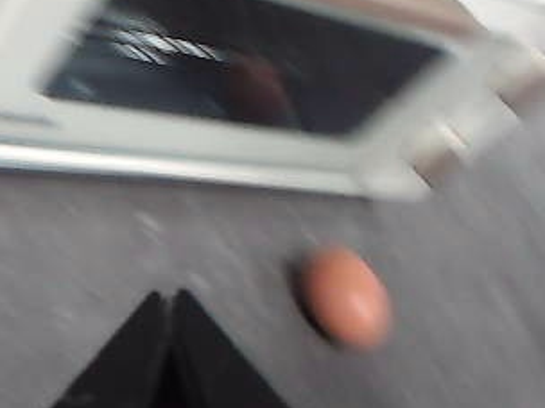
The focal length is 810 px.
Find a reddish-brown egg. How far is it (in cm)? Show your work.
Pixel: (346, 296)
Edge pixels: (309, 261), (385, 337)
Size in the image = sqrt((385 - 309)^2 + (337 - 261)^2) = 107 px
True size: about 6.1 cm
Depth = focal length * true size / size in the image = 810 * 6.1 / 107 = 46.2 cm
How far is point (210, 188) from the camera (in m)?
0.518
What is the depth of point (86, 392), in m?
0.090
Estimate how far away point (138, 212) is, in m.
0.470
